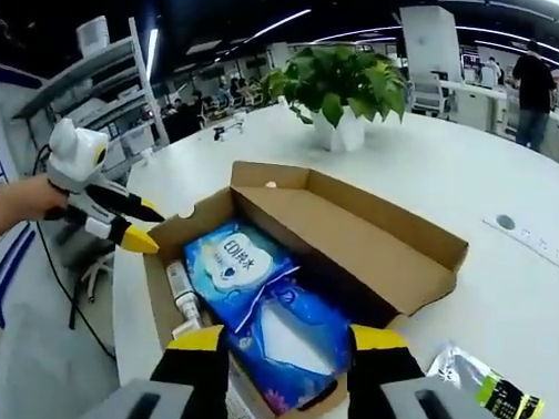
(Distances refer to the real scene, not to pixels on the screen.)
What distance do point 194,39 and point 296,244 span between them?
6.20 m

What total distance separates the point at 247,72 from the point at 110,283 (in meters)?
6.15

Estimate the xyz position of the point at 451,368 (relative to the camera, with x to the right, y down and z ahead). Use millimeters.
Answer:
(161, 145, 134)

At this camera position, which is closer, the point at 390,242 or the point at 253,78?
the point at 390,242

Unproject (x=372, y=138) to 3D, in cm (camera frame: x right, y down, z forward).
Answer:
(28.3, -22.5, 65.9)

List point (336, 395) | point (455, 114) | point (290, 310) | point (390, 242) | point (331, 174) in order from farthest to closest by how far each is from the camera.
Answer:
point (455, 114) → point (331, 174) → point (390, 242) → point (290, 310) → point (336, 395)

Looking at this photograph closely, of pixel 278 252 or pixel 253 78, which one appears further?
pixel 253 78

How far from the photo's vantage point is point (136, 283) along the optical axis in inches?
13.50

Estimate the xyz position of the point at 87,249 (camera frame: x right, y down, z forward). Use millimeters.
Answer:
(-1682, 311, 1502)

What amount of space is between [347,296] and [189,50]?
6.79 m

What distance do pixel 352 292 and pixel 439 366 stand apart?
0.409ft

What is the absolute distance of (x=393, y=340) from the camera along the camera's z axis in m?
0.08

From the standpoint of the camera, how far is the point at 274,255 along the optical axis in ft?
0.87

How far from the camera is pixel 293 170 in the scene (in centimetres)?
40.5

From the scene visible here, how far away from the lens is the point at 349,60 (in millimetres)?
444

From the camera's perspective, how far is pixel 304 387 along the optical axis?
0.420 ft

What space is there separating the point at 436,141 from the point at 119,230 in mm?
772

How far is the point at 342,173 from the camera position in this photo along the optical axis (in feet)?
1.63

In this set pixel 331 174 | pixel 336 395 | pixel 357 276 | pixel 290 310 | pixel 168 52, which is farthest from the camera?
pixel 168 52

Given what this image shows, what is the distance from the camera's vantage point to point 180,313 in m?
0.24

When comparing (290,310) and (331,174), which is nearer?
(290,310)

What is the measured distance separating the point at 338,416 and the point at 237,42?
7.16m

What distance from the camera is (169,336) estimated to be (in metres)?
0.17
